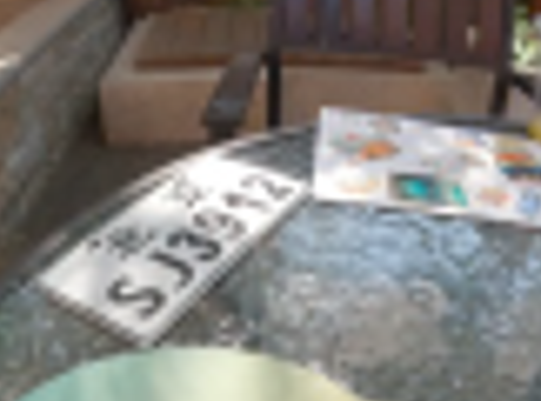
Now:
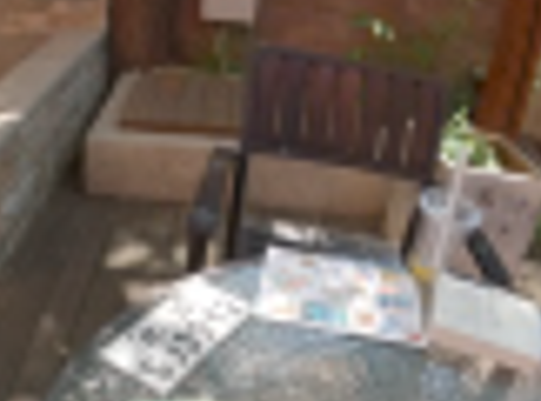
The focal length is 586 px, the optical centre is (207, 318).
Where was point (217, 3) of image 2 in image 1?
out of view
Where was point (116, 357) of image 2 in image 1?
[65, 282]
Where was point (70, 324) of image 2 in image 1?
hidden
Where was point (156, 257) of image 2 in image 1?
hidden
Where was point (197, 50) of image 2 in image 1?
out of view
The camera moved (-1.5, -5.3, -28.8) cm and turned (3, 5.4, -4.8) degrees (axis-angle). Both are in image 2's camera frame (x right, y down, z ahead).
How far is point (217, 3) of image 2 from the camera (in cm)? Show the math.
Match in image 1: out of view, so can't triangulate
Depth by eye ≈ 292.7 cm
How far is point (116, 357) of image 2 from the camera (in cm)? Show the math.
Match in image 1: (65, 282)
Lens distortion: small
With the camera's turn undone = (65, 282) rotated by (-3, -5.4, 4.8) degrees = (8, 298)
Parallax in x = 8 - 116 = -108 px
Pixels from centre = 8 - 207 = -199 px
Depth = (focal length * move right - pixels from centre * move ahead) / parallax = (586 * (-1.5) - (-199) * (-28.8)) / (-108) = (-879 - 5731.2) / (-108) = -6610.2 / (-108) = 61.2 cm
